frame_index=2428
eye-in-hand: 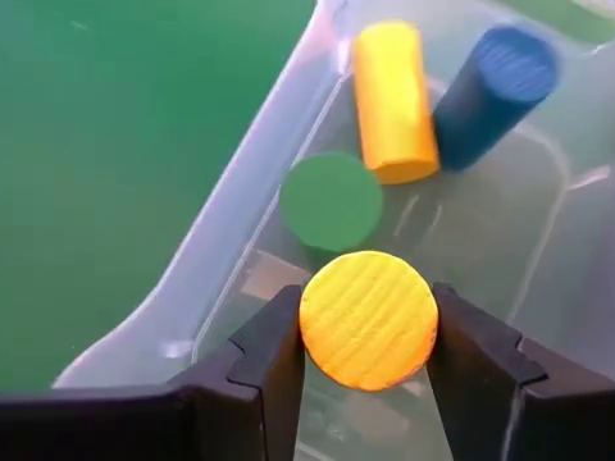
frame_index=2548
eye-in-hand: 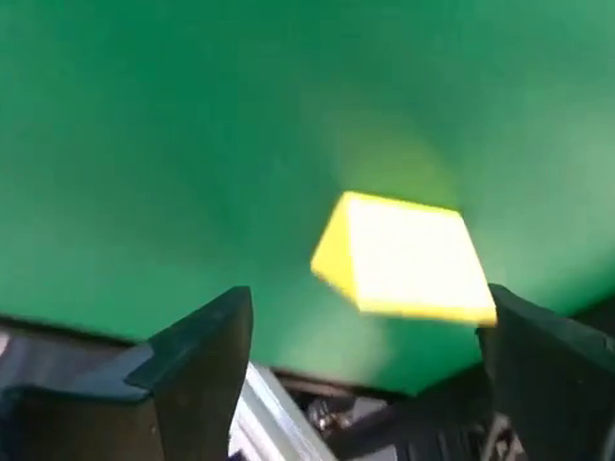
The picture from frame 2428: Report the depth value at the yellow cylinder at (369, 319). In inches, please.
~3.5 inches

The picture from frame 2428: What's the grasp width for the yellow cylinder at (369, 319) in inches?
~1.1 inches

